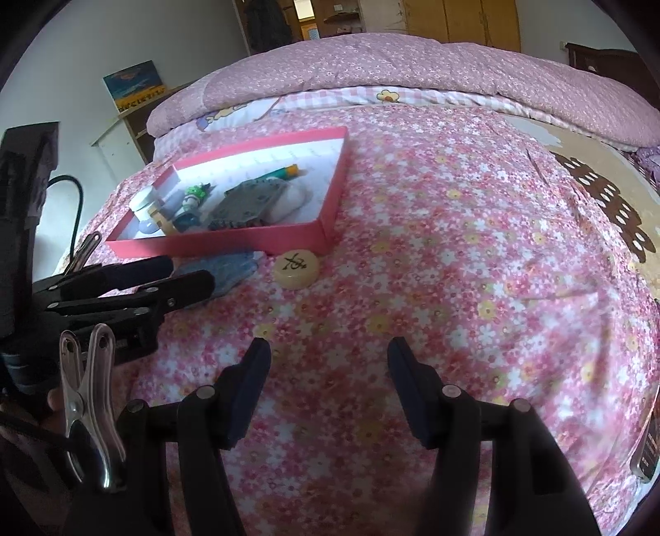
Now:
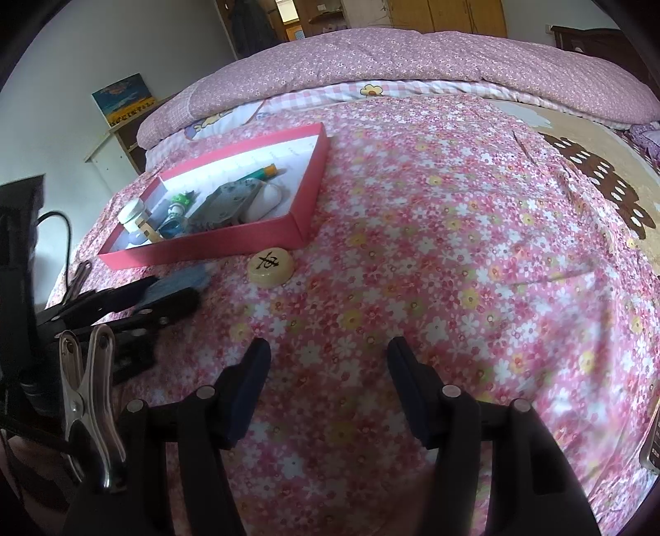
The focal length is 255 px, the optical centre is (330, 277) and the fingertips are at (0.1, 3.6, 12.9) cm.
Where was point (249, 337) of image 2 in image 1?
[273, 337]
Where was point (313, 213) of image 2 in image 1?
[336, 217]
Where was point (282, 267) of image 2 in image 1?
[310, 270]
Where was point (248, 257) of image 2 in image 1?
[272, 257]
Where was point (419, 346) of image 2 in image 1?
[443, 351]
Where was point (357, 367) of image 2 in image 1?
[384, 369]
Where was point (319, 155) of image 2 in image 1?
[343, 159]
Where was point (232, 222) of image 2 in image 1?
[256, 222]
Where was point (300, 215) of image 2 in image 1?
[326, 219]
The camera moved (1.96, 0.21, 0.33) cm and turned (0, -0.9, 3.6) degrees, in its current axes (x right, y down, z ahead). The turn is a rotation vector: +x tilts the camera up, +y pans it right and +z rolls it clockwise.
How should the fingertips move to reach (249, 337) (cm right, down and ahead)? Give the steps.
In image 1: (273, 337)
Lens distortion: too large to triangulate
Depth by eye ≈ 14.4 cm
Right of the camera ≈ -4.9 cm
Down from the camera ≈ 3.6 cm
Offset = (right, down, depth) - fingertips = (-4.9, 3.6, 14.4) - (0.1, 3.6, 12.9) = (-5.0, 0.0, 1.5) cm
Is that point where the fingertips would close? maybe
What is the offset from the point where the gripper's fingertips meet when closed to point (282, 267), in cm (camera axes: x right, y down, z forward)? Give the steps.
In image 1: (310, 270)
Lens distortion: small
With the camera's turn undone = (310, 270) rotated by (0, 0.9, -3.6) degrees = (314, 271)
Disparity in x = 314 - 282 = 32 px
Pixels from centre = 314 - 330 = -16 px
Depth = (focal length × move right - pixels from centre × move ahead) / disparity = (255 × 1.96 - (-16) × 0.33) / 32 = (499.8 - (-5.28)) / 32 = 505.08 / 32 = 15.8 cm
Right of the camera = (x - centre x) × depth / focal length = (282 - 330) × 15.8 / 255 = -3.0 cm
Down from the camera = (y - centre y) × depth / focal length = (267 - 277) × 15.8 / 255 = -0.6 cm
Offset = (right, down, depth) - fingertips = (-3.0, -0.6, 15.8) - (0.1, 3.6, 12.9) = (-3.1, -4.2, 2.9) cm
Is that point where the fingertips would close? no
